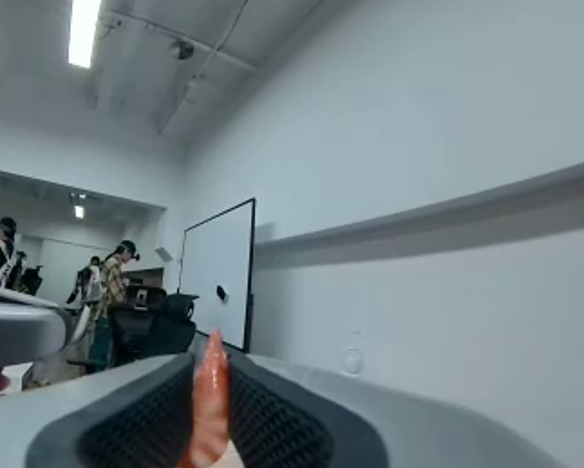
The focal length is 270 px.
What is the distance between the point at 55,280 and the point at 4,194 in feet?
7.152

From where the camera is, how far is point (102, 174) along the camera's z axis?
2.821 m

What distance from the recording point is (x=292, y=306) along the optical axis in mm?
1740

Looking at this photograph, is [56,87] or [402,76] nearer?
[402,76]

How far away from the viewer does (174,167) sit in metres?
3.514

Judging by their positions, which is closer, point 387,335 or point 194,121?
point 387,335

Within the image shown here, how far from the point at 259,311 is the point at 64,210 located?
4920 mm

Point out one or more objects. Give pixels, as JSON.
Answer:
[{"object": "orange-red shrimp", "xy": [208, 405]}]

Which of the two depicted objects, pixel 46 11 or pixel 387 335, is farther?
pixel 46 11

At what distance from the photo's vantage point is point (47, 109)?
237.5 centimetres

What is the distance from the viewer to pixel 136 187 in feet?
10.217

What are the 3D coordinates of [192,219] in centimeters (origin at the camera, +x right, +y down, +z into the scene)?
(-113.1, -16.5, 297.7)

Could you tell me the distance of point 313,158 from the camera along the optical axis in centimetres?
154.6

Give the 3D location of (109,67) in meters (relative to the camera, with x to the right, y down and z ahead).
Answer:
(-1.818, -1.793, 2.128)

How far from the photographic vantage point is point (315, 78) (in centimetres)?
160.7

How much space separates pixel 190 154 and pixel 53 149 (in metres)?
1.852

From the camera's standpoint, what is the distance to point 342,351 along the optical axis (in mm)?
1388

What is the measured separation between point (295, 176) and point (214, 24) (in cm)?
161.4
